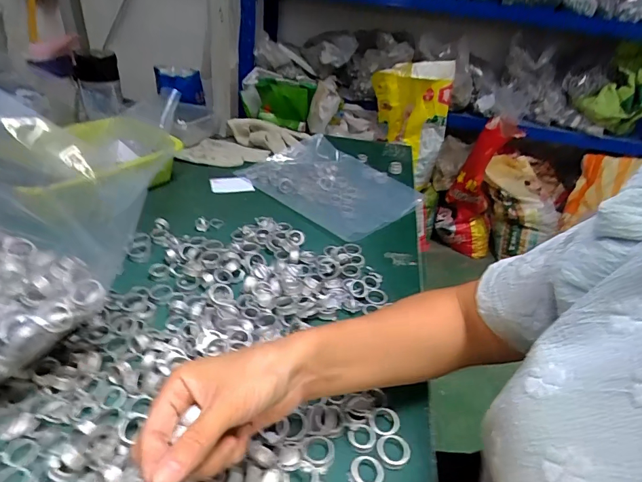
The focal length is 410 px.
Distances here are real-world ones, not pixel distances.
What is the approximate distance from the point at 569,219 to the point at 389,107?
36.97 inches

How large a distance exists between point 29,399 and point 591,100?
7.344 feet

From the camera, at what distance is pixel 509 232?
1.921 meters

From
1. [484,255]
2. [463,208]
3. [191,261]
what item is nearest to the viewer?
[191,261]

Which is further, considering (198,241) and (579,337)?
(198,241)

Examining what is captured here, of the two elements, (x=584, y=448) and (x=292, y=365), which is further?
(x=292, y=365)

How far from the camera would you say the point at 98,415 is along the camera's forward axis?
1.198 ft

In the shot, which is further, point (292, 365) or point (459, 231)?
point (459, 231)

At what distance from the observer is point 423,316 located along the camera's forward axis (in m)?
0.370

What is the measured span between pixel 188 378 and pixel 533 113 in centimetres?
201.0

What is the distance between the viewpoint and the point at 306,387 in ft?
0.956

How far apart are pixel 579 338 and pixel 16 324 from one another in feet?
1.364

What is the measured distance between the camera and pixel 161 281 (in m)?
0.523

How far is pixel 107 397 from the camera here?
386 millimetres

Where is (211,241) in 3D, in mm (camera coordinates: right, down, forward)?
(-160, 0, 595)

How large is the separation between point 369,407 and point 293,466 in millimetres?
92

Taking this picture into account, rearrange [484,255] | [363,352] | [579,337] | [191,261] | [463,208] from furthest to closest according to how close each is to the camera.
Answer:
[484,255], [463,208], [191,261], [363,352], [579,337]

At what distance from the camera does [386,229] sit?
67.0 cm

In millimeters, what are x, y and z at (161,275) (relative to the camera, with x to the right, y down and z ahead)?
(-207, 45, 531)

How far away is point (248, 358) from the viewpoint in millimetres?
268

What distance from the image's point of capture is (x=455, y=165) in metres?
1.888

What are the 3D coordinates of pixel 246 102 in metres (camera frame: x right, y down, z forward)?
(-0.378, -0.696, 2.060)

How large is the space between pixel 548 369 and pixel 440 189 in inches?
70.46
